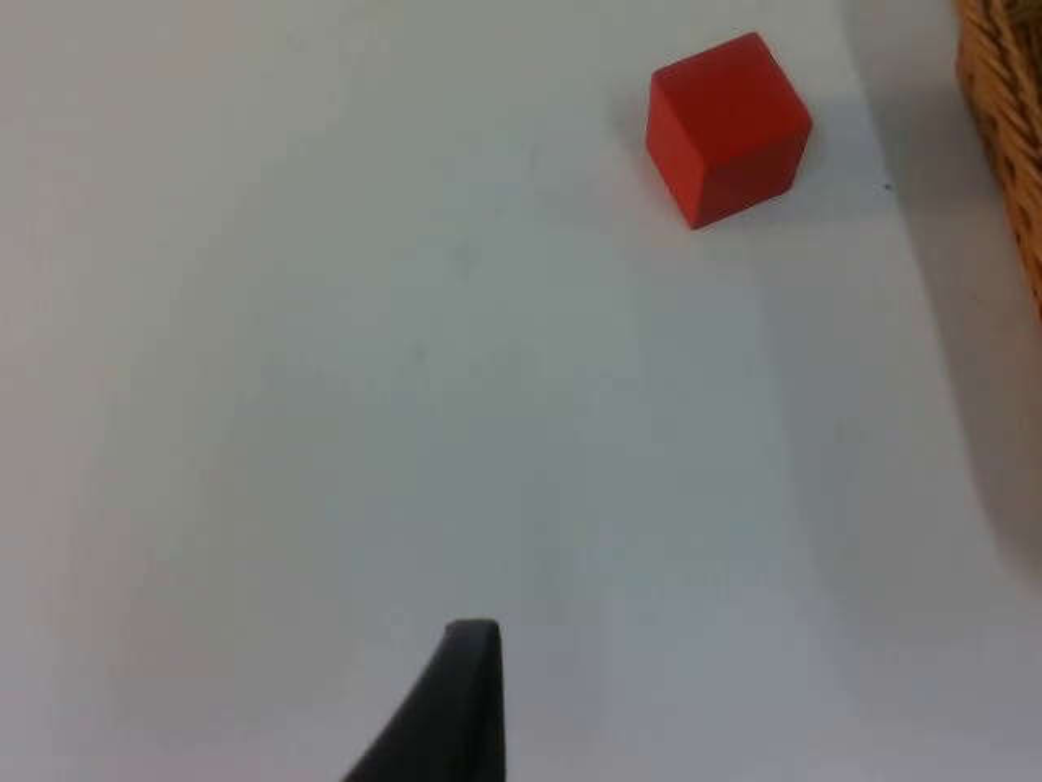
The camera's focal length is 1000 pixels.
Which way must the camera pan, left or right, for the basket at [1000, 48] to arrive at the middle of the frame? Format: JSON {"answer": "right"}
Which half of a mirrored copy of this photo contains the part of the basket at [1000, 48], left or right? Format: JSON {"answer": "left"}
